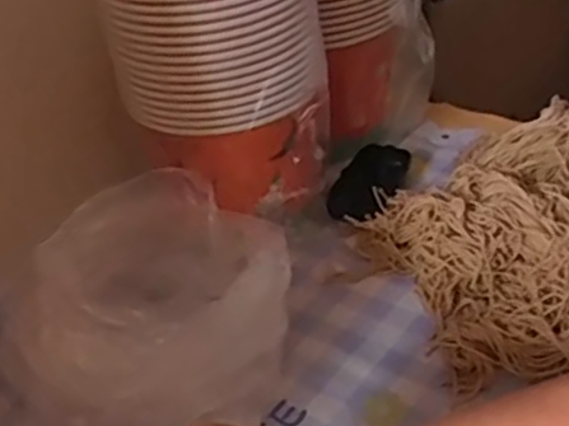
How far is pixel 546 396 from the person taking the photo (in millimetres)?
281

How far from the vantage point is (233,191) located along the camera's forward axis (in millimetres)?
637

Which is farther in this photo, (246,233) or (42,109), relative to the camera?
(42,109)

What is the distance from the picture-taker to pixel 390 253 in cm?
65.0

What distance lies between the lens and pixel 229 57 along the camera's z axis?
22.30 inches

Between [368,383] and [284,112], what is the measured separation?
0.217 meters

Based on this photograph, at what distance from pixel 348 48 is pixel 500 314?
31.5cm

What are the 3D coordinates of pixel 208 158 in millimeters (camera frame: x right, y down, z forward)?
(-62, -44, 622)

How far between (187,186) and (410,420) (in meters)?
0.231

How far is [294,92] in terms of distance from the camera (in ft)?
1.987

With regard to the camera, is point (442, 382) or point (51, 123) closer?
point (442, 382)

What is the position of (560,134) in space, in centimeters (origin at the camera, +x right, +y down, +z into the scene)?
(24.1, -6.9, 67.6)

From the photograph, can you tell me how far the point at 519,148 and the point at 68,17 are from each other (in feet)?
1.315

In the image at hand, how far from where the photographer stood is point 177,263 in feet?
1.977

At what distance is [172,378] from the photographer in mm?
474

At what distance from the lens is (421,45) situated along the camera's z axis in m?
0.780

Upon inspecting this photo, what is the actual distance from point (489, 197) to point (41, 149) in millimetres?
414

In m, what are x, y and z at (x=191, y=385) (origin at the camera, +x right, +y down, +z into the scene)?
(-0.059, 0.110, 0.485)

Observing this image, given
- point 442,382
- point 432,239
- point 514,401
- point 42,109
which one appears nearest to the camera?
point 514,401

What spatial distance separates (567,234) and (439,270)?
0.099m

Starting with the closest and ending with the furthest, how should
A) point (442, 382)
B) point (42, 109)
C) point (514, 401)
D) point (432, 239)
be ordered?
1. point (514, 401)
2. point (442, 382)
3. point (432, 239)
4. point (42, 109)

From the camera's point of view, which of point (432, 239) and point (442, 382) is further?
point (432, 239)

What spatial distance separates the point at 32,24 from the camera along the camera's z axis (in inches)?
26.19
